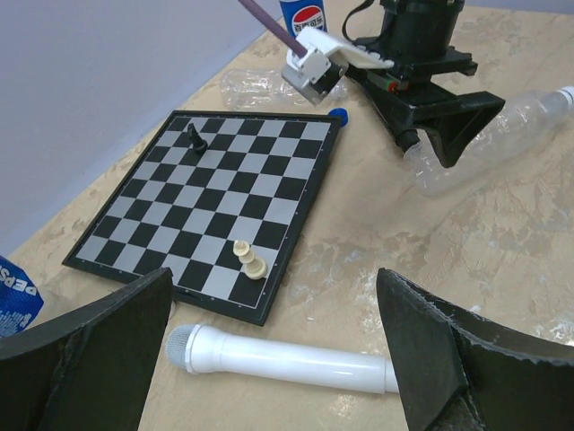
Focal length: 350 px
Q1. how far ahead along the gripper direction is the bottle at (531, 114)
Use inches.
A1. It's 10.4 inches.

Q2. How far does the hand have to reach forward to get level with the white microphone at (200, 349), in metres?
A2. 0.048 metres forward.

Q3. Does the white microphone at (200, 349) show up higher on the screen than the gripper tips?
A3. No.

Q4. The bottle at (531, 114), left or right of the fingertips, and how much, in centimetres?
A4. 27.9 centimetres right, more or less.

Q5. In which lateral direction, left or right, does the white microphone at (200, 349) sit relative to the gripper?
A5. From what I can see, left.

